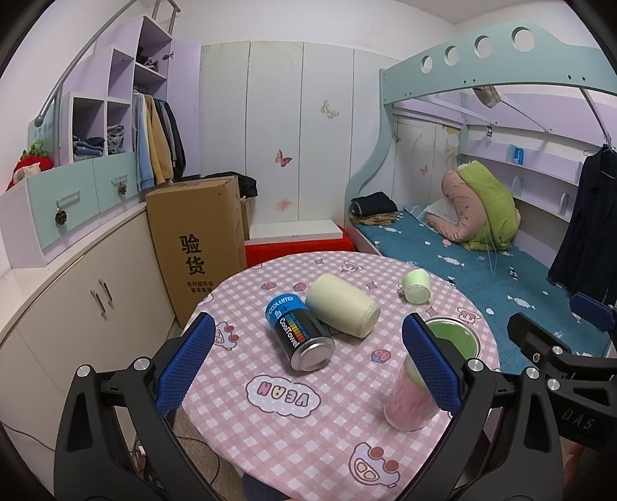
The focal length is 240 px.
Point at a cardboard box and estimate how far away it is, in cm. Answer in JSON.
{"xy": [197, 243], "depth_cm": 105.7}
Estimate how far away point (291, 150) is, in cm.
162.8
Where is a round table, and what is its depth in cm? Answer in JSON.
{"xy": [336, 428], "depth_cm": 21.4}
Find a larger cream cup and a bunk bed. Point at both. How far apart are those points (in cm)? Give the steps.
Larger cream cup: at (341, 305), depth ≈ 34.2 cm
Bunk bed: at (463, 251), depth ≈ 127.2 cm
Offset in the image plane ≈ 93.1 cm
Depth offset = 127.2 − 34.2 = 93.0 cm
Straight-line distance = √(offset in the image plane² + depth offset²) = √(93.1² + 93.0²) = 131.6 cm
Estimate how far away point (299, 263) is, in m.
0.583
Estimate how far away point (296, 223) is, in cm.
179.9
